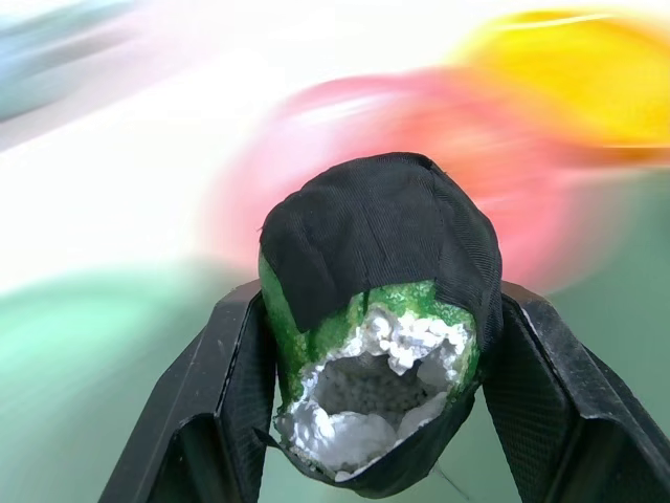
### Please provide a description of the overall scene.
A black gripper holds a green item that is partly wrapped in black fabric and has a rough, silvery-white hollow at its front. Behind it, the background is heavily blurred, with rounded pink and yellow shapes towards the upper right. The remaining background consists of pale white and soft green areas.

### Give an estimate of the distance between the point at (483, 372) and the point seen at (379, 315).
1.0 inches

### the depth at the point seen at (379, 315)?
2.5 inches

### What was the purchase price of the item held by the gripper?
The purchase price cannot be determined from the photo.

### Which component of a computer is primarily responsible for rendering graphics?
The graphics processing unit (GPU)

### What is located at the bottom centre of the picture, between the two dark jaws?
A green object partly covered in black fabric

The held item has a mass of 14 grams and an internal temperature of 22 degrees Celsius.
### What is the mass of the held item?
14 grams

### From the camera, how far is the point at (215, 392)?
2.4 inches

